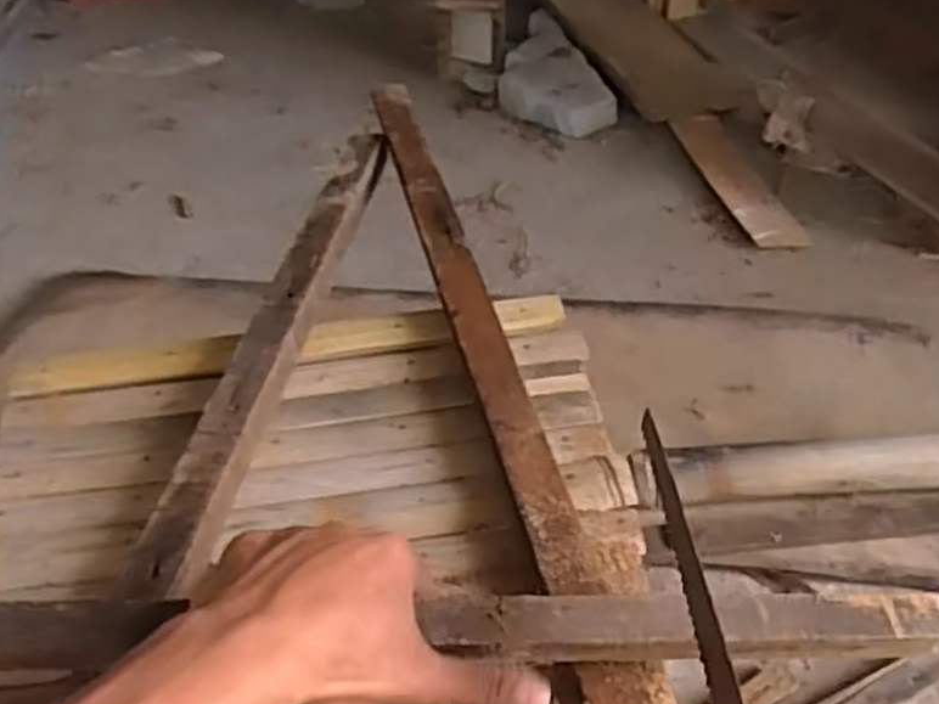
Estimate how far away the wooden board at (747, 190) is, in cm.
154.0
